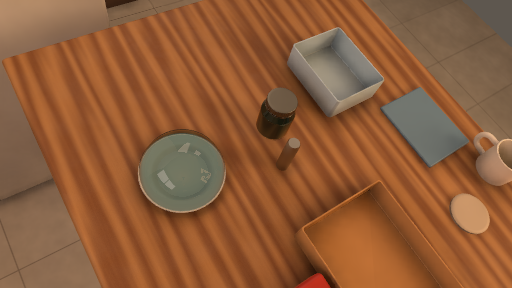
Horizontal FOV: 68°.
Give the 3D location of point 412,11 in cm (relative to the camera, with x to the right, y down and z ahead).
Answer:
(96.1, -81.4, 235.4)

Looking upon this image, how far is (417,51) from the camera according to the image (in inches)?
86.35

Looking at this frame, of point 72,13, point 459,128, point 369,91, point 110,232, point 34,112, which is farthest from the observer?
point 72,13

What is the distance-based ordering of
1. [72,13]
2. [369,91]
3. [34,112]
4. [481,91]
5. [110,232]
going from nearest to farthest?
[110,232], [34,112], [369,91], [72,13], [481,91]

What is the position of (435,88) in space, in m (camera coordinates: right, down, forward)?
(0.413, -0.128, 0.883)

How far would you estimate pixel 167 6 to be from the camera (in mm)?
2019

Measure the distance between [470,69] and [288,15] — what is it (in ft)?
5.69

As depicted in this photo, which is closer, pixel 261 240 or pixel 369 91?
pixel 261 240

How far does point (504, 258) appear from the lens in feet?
2.33

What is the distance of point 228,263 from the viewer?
0.62m

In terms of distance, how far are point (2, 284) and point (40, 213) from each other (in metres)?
0.26

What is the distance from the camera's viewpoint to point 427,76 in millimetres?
897

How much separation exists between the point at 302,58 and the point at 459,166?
0.39 meters

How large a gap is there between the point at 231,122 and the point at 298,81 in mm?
184

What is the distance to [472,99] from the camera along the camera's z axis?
2.09 metres

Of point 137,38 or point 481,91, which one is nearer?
point 137,38

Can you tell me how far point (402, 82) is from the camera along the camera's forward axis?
873 mm

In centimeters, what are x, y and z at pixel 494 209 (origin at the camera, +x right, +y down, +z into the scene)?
(47.0, 12.9, 75.6)

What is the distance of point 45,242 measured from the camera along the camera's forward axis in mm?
1380

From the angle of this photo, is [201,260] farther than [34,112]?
No

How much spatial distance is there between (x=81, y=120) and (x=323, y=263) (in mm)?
487

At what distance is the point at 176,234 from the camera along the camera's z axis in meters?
0.62

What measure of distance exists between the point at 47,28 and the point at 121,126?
1.396 feet
